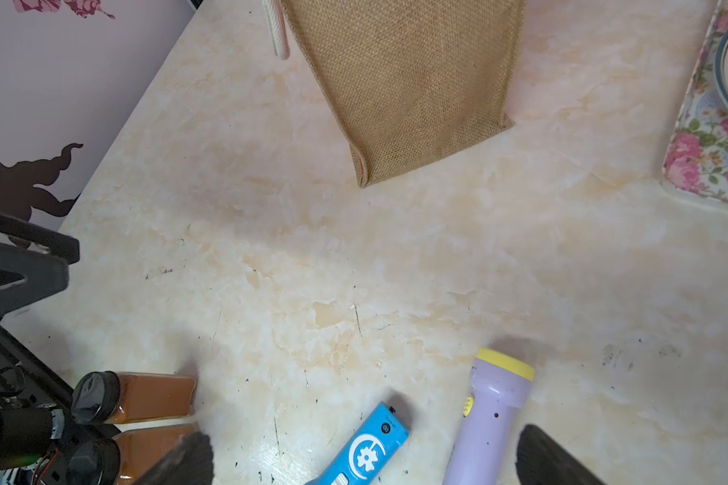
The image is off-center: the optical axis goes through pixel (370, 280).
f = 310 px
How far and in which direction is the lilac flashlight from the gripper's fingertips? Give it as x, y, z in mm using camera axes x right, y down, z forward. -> (108, 28, 153)
